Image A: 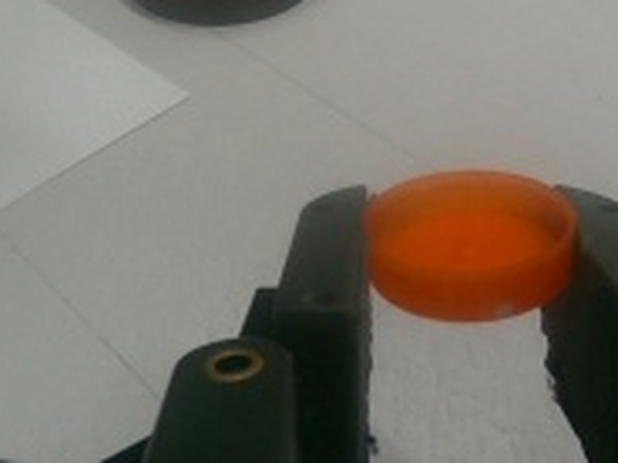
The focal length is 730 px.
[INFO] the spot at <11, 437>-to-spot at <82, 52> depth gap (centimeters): 8.5
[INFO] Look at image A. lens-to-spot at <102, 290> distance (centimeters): 17.6
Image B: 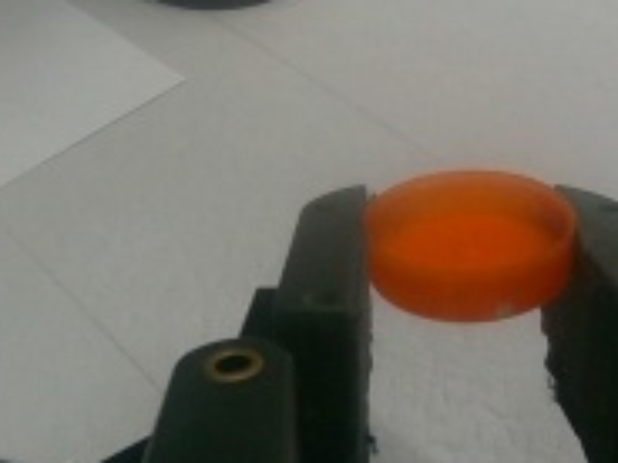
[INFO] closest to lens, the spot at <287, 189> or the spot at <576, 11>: spot at <287, 189>
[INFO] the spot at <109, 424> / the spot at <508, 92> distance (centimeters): 14.0
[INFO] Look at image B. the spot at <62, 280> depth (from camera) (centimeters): 17.3
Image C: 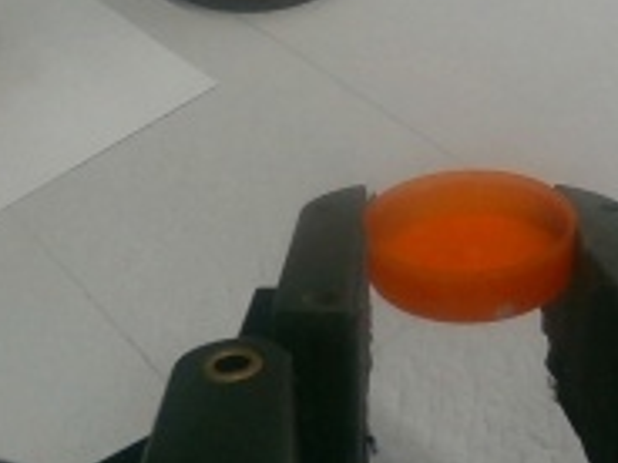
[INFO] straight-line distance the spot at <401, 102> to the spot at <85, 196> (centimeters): 8.7
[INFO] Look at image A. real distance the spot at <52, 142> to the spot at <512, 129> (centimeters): 12.9
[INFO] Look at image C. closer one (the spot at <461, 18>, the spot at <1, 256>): spot at <1, 256>
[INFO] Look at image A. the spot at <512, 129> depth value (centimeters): 20.6
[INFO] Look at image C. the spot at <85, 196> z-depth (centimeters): 18.7
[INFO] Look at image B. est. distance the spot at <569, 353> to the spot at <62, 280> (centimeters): 12.3
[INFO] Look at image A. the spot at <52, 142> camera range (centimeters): 21.0
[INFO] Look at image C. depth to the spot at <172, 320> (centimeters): 16.2
